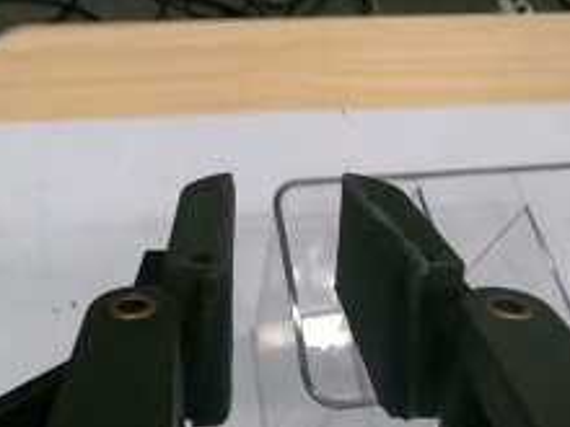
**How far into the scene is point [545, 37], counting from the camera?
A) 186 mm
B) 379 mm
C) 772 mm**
B) 379 mm

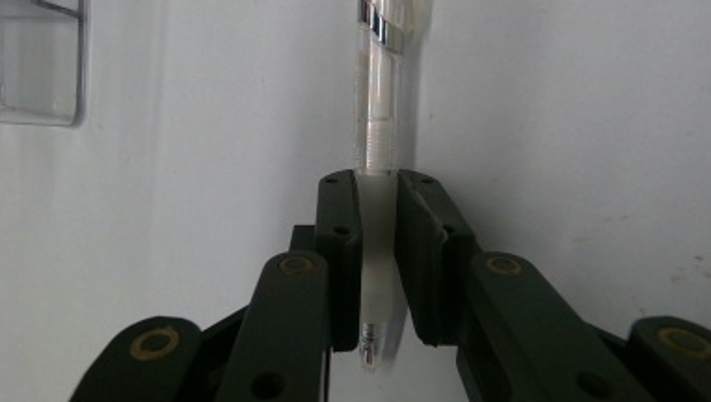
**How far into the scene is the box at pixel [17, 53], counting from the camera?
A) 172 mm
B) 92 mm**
A) 172 mm

